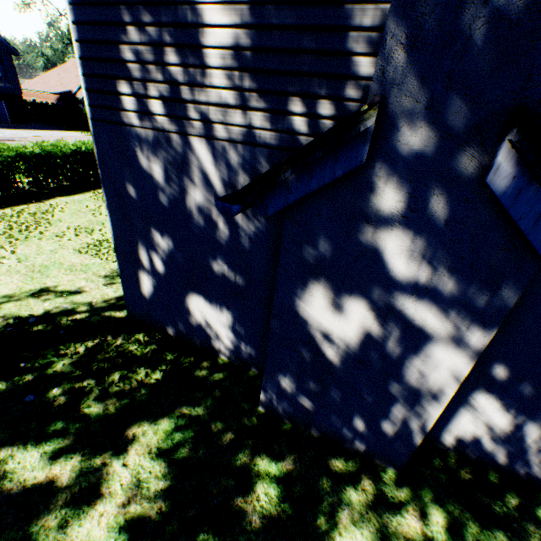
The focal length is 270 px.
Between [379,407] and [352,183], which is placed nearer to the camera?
[352,183]

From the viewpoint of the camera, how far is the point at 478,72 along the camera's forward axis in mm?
1687

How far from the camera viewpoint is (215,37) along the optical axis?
269 centimetres

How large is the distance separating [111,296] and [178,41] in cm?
504

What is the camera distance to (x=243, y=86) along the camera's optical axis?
9.14 ft

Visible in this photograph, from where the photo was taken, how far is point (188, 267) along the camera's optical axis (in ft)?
13.8

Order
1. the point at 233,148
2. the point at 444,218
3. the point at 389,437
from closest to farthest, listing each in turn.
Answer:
the point at 444,218
the point at 233,148
the point at 389,437

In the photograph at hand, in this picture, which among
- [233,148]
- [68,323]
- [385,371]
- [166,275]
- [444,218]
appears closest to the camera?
[444,218]

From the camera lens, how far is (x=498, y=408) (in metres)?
3.25

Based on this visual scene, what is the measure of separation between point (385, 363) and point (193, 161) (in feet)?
10.6

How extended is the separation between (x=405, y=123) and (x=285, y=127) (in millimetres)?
1266

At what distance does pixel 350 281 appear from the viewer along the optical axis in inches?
103

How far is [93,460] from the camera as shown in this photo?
327cm

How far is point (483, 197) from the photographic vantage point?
1.95 m

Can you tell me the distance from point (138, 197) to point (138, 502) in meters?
3.79

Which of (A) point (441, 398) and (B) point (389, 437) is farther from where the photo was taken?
(B) point (389, 437)

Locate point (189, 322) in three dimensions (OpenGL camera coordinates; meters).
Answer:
(-1.42, -0.91, -4.75)

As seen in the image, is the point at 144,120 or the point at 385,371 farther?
the point at 144,120

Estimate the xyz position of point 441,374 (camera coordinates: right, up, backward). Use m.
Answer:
(1.69, -1.03, -2.68)

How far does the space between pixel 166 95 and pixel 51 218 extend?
28.9 ft

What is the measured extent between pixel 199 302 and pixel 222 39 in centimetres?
338

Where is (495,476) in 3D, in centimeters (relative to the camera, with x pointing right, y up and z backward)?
(299, -273, -359)

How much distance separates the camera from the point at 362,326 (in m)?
2.78
